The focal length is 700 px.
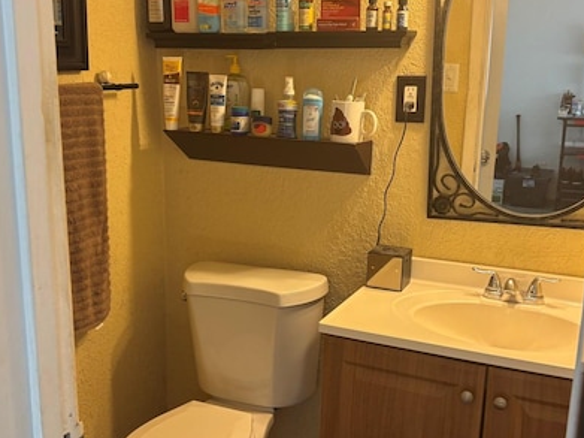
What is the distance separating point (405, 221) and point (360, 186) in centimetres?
17

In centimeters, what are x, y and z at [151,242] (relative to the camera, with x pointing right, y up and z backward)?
(-47, -8, -233)

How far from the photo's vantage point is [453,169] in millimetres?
1963

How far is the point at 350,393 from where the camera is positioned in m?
1.71

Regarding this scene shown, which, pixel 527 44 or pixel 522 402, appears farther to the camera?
pixel 527 44

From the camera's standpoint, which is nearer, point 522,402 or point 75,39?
point 522,402

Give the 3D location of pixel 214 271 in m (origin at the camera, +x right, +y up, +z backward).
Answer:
(-0.24, -0.16, -2.12)

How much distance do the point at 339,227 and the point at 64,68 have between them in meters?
0.90

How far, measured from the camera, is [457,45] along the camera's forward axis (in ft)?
6.25

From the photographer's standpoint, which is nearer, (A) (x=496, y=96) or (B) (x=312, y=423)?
(A) (x=496, y=96)

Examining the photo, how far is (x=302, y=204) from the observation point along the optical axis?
85.5 inches

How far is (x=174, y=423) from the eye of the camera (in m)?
1.95

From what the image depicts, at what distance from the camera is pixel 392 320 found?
1.73 meters

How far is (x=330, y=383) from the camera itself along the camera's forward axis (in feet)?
5.67

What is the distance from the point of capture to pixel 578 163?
1820mm

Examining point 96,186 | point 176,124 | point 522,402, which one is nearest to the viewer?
point 522,402

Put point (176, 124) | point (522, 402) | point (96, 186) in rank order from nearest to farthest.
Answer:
point (522, 402) → point (96, 186) → point (176, 124)

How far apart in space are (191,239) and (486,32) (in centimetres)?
113

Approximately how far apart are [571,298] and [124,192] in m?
1.32

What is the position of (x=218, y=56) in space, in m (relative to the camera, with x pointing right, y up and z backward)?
(-0.23, 0.50, -2.19)

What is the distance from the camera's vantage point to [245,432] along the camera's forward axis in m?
1.91

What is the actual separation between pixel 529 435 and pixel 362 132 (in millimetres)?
920

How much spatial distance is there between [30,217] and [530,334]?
1.41 metres
